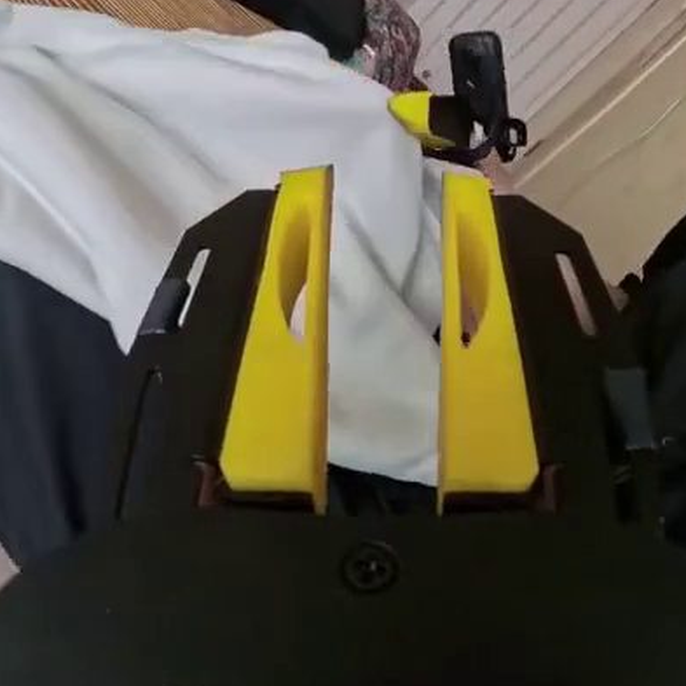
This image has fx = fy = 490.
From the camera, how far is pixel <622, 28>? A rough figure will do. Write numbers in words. Three hundred one centimetres.
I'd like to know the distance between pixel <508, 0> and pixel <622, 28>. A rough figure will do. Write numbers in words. One hundred two centimetres.
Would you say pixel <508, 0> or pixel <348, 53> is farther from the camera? Pixel <508, 0>.
